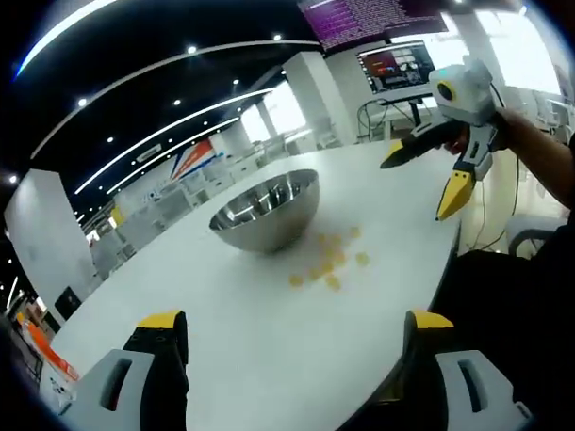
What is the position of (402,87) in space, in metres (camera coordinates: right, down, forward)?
(0.498, -0.568, 0.639)

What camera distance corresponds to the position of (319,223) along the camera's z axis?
36.0cm

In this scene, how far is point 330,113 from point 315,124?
490 mm

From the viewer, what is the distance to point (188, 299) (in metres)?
0.305

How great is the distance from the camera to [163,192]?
6.758ft

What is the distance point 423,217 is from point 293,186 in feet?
0.786

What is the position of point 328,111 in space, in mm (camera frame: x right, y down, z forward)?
(846, -2213, 3780)

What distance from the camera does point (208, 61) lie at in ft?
8.555

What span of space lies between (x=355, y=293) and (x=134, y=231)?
7.928 ft

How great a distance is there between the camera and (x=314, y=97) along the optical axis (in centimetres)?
380.7

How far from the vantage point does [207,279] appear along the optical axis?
0.345 m

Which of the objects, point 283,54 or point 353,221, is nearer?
point 353,221

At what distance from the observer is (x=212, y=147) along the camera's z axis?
602.3 cm

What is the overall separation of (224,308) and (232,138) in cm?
637.0

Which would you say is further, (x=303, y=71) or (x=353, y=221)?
(x=303, y=71)

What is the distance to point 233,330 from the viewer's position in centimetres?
21.0

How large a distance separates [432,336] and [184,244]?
2.259 feet

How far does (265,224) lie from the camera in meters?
0.254

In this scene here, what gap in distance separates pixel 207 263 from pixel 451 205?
436 millimetres

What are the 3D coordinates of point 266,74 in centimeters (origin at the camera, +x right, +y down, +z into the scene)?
(-56.7, -351.3, 408.4)

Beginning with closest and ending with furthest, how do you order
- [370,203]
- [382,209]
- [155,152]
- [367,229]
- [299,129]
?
[367,229]
[382,209]
[370,203]
[299,129]
[155,152]

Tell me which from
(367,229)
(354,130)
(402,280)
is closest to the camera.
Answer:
(402,280)

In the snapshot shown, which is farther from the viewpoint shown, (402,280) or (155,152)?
(155,152)
